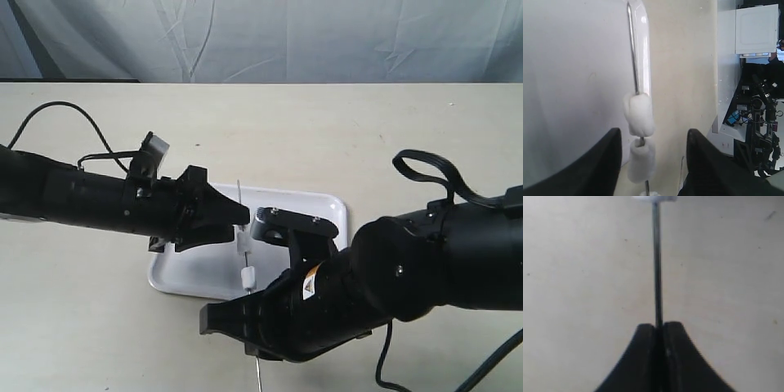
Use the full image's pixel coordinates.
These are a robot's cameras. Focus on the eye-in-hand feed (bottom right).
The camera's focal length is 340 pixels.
Straight-line distance, the surface at x=566, y=298 to the surface at x=746, y=210: 124 millimetres.
In this photo, of the surface at x=755, y=386 and the surface at x=566, y=298, the more distant one is the surface at x=566, y=298.
Measured from the camera, the surface at x=560, y=322 is 226 millimetres away.
From the look of it, the surface at x=611, y=390 is 80 millimetres from the camera.
The distance between the lens and the surface at x=525, y=291 is 234 millimetres.
